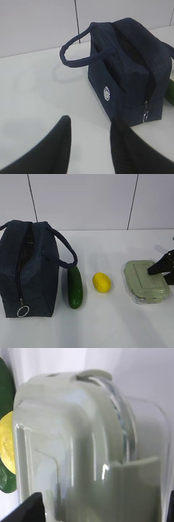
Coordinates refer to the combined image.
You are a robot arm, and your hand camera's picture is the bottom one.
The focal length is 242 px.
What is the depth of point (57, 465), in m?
0.113
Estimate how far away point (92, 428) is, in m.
0.090
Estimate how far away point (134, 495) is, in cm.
9.3
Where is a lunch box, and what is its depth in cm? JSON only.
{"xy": [90, 446], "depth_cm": 9.1}
